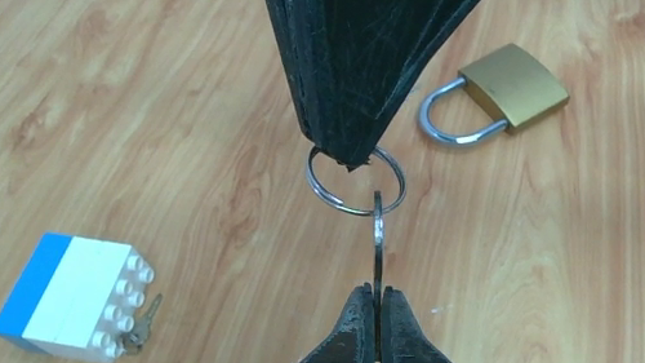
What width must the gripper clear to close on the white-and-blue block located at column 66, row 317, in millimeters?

The real-world width of the white-and-blue block located at column 66, row 317 is close to 67 mm.

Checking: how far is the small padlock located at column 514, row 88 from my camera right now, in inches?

The distance between the lens and the small padlock located at column 514, row 88 is 15.5 in.

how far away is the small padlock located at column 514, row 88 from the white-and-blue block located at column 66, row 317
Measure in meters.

A straight line from the white-and-blue block located at column 66, row 317 to the small padlock located at column 514, row 88 would be 0.317 m long.

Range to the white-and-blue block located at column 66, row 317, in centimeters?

In camera coordinates, the white-and-blue block located at column 66, row 317 has a depth of 30.4 cm.

